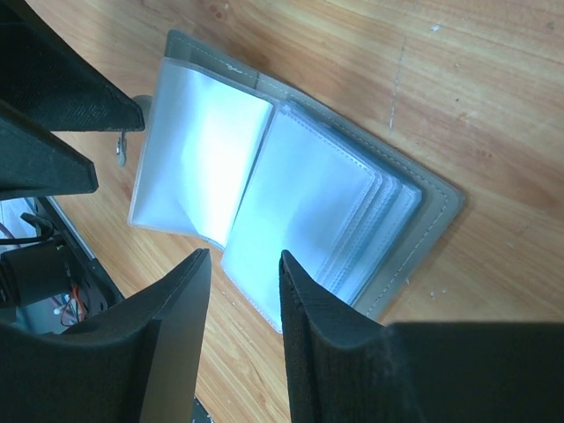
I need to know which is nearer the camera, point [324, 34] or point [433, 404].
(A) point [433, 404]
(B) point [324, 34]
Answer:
(A) point [433, 404]
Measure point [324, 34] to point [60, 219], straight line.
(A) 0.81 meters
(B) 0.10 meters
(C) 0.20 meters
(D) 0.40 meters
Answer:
(D) 0.40 meters
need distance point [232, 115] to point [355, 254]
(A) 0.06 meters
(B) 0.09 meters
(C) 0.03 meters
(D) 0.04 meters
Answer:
(B) 0.09 meters
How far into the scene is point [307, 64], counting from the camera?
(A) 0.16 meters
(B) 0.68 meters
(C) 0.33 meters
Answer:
(A) 0.16 meters
